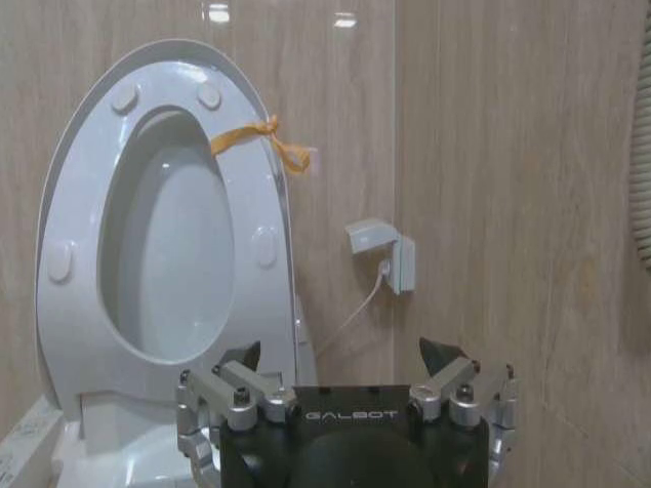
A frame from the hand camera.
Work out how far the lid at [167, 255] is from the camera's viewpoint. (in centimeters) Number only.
56.3

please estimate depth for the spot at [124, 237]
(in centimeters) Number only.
52.2

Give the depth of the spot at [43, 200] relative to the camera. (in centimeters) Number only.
49.7

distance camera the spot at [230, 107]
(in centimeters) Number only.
53.1

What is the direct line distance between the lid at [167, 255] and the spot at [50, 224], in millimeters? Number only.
160

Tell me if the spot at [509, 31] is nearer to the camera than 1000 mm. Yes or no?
Yes

